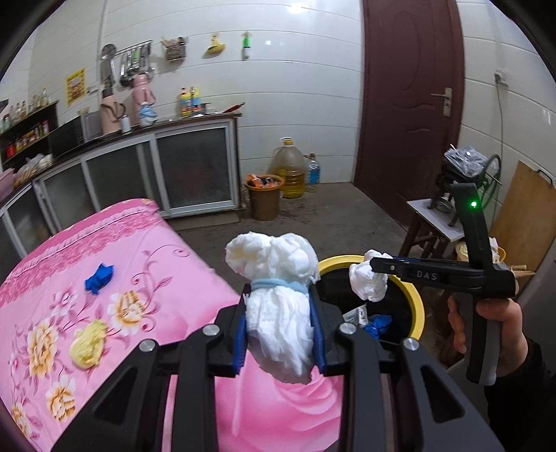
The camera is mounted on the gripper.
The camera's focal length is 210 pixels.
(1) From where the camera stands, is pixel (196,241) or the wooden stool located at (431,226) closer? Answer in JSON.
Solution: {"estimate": "wooden stool located at (431,226)"}
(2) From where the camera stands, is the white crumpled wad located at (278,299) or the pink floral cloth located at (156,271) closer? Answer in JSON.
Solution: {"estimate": "white crumpled wad"}
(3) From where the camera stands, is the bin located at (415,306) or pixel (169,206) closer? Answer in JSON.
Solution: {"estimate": "bin located at (415,306)"}
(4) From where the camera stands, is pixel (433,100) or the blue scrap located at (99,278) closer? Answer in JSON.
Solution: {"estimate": "blue scrap located at (99,278)"}
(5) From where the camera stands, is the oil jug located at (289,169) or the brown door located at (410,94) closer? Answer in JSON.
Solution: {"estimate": "brown door"}
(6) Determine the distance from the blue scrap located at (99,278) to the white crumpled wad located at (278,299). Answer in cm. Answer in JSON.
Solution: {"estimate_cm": 40.7}
